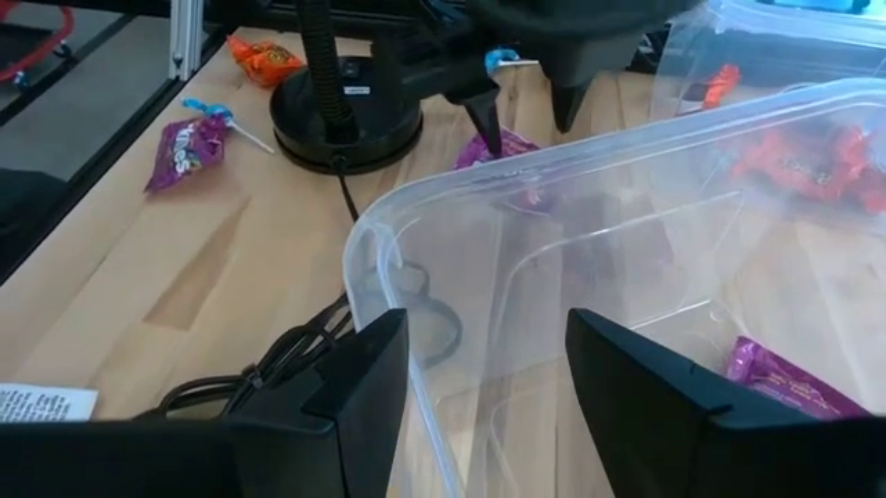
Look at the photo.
Query: Turning the picture 90 degrees anticlockwise into portrait, which half would hold the orange candy at 269,62, the top or bottom?
Result: bottom
Query: Would moving the packet at 762,371 a bit to the left, as the camera sees it, bring it sideways closer to the orange candy at 269,62?
Result: yes
Query: From the camera's view, to which side is the packet at 762,371 displaced from the gripper, left or right?
Result: right
